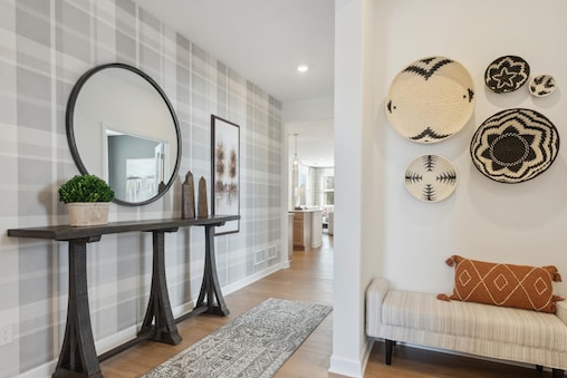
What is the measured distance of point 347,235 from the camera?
212cm

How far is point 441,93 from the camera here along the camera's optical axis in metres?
2.40

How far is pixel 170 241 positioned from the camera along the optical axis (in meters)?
3.04

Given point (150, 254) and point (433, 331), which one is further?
point (150, 254)

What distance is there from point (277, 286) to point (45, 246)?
9.24ft

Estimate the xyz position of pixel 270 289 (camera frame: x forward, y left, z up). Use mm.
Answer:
(4082, 167, -1260)

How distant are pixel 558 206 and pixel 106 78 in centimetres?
320

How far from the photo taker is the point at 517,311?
203 cm

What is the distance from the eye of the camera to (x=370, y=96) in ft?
7.93

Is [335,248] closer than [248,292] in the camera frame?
Yes

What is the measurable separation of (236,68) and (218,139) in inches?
37.0

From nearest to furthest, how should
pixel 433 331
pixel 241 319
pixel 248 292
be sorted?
pixel 433 331, pixel 241 319, pixel 248 292

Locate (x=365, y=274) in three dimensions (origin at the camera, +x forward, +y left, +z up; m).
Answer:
(2.26, -0.55, -0.59)

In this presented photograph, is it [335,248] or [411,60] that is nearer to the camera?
[335,248]

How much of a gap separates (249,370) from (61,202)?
1.62m

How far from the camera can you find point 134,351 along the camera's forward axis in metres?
2.36

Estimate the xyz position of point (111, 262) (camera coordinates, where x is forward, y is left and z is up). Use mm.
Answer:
(2412, 1290, -553)

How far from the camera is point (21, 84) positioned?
189 centimetres

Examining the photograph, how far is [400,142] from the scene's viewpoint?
2.55 meters

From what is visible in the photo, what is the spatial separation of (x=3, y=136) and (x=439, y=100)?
8.88 feet

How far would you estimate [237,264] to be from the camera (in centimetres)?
416

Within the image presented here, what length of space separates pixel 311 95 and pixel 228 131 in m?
1.76

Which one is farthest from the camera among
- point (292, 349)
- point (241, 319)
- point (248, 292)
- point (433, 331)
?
point (248, 292)
